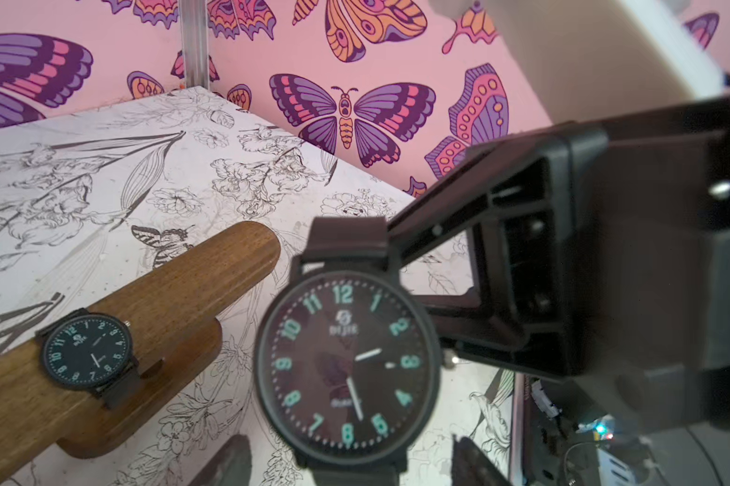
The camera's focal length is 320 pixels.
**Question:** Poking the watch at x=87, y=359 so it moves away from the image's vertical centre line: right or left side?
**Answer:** right

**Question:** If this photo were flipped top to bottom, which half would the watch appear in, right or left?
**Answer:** left

